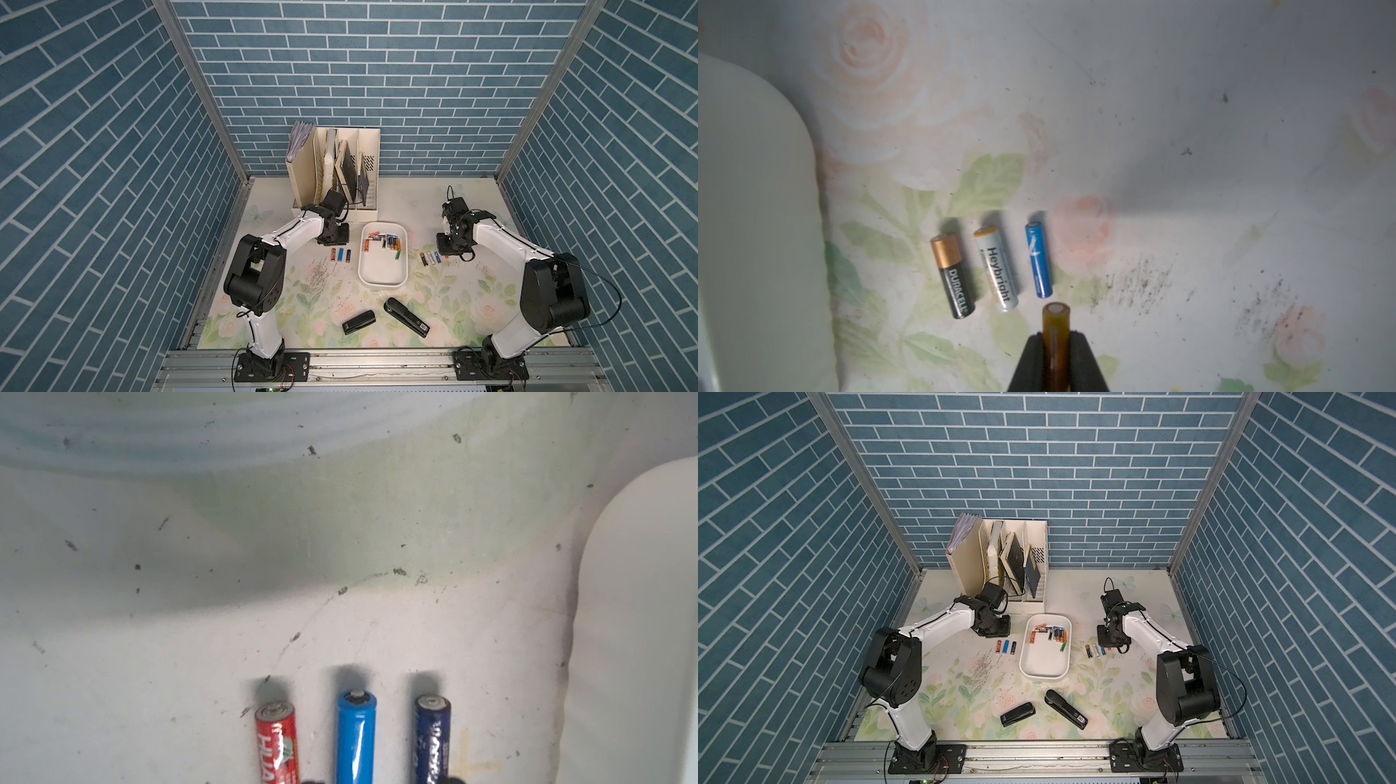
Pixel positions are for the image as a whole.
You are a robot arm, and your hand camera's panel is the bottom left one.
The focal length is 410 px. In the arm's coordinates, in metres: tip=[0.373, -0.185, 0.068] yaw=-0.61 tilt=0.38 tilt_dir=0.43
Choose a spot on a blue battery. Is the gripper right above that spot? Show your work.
Blue battery: pixel (354, 764)
Spot straight below the gripper: (352, 675)
Offset right in the picture ≈ 0.000 m
Offset up in the picture ≈ -0.026 m
Picture right, in the arm's axes = (cos(yaw), sin(yaw)) = (cos(-0.61), sin(-0.61)) = (0.820, -0.573)
Picture up, in the arm's axes = (-sin(yaw), cos(yaw)) = (0.573, 0.820)
Move = offset right × picture right + offset up × picture up = 0.000 × (0.820, -0.573) + (-0.026) × (0.573, 0.820) = (-0.015, -0.021) m
Goal = tip + move = (0.373, -0.185) + (-0.015, -0.021) = (0.358, -0.206) m
Distance to move = √((-0.015)² + (-0.021)²) = 0.026 m
Lined up (within 0.02 m)? 0.026 ≥ 0.02, so no
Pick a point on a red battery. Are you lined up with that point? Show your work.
Red battery: pixel (277, 750)
Spot straight below the gripper: (352, 675)
Offset right in the picture ≈ -0.026 m
Offset up in the picture ≈ -0.018 m
Picture right, in the arm's axes = (cos(yaw), sin(yaw)) = (cos(-0.61), sin(-0.61)) = (0.820, -0.573)
Picture up, in the arm's axes = (-sin(yaw), cos(yaw)) = (0.573, 0.820)
Move = offset right × picture right + offset up × picture up = -0.026 × (0.820, -0.573) + (-0.018) × (0.573, 0.820) = (-0.032, 0.000) m
Goal = tip + move = (0.373, -0.185) + (-0.032, 0.000) = (0.341, -0.185) m
Distance to move = √((-0.032)² + 0.000²) = 0.032 m
Lined up (within 0.02 m)? 0.032 ≥ 0.02, so no
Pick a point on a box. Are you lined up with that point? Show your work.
Box: pixel (630, 636)
Spot straight below the gripper: (352, 675)
Offset right in the picture ≈ 0.077 m
Offset up in the picture ≈ 0.022 m
Picture right, in the arm's axes = (cos(yaw), sin(yaw)) = (cos(-0.61), sin(-0.61)) = (0.820, -0.573)
Picture up, in the arm's axes = (-sin(yaw), cos(yaw)) = (0.573, 0.820)
Move = offset right × picture right + offset up × picture up = 0.077 × (0.820, -0.573) + 0.022 × (0.573, 0.820) = (0.076, -0.026) m
Goal = tip + move = (0.373, -0.185) + (0.076, -0.026) = (0.449, -0.211) m
Distance to move = √(0.076² + (-0.026)²) = 0.080 m
Lined up (within 0.02 m)? 0.080 ≥ 0.02, so no
